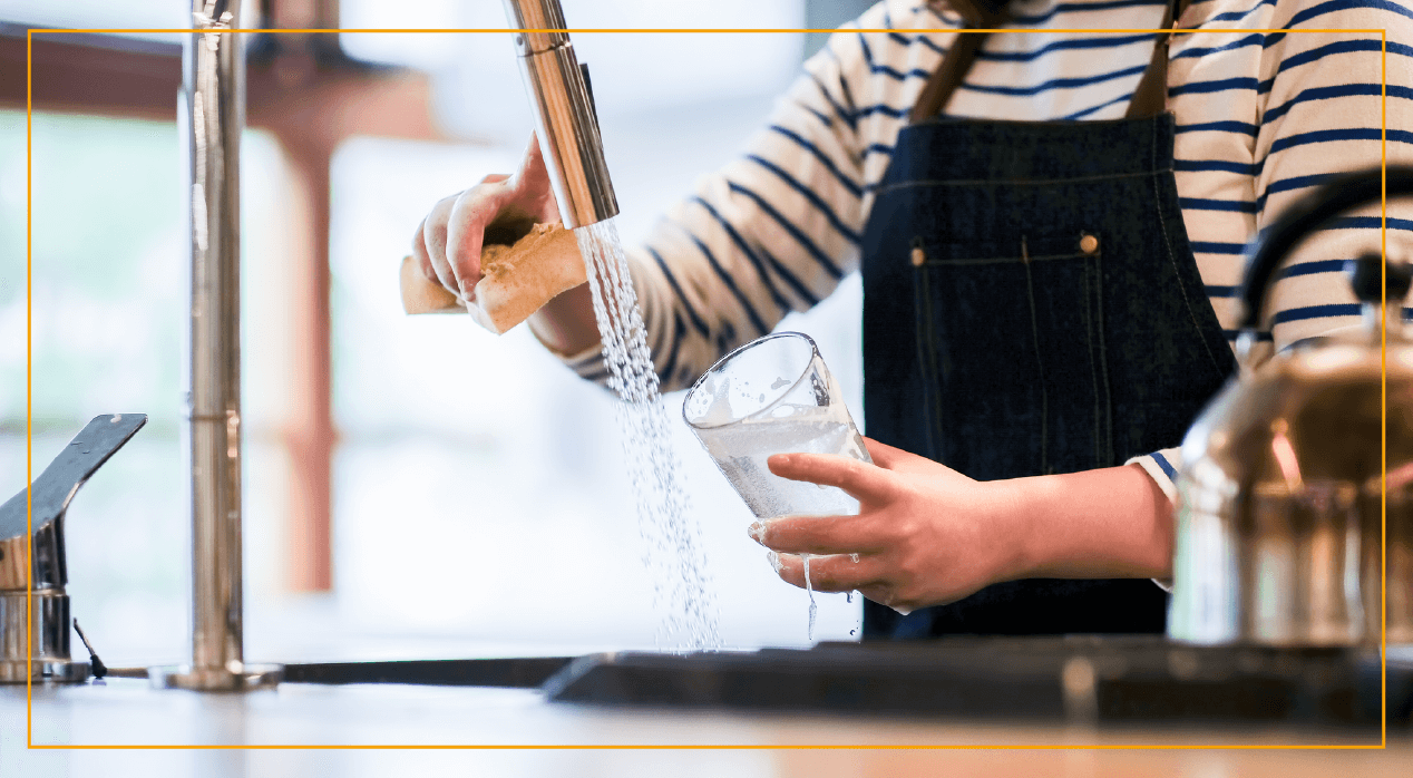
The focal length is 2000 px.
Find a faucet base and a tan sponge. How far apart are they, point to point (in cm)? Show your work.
Faucet base: at (216, 678), depth ≈ 97.4 cm
Tan sponge: at (505, 279), depth ≈ 102.7 cm
Gap in the image plane ≈ 23.9 cm
Depth gap = 102.7 - 97.4 = 5.3 cm
Distance = √(gap in the image plane² + depth gap²) = √(23.9² + 5.3²) = 24.5 cm
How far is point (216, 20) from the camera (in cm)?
97.7
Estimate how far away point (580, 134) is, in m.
0.895
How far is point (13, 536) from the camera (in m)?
0.996
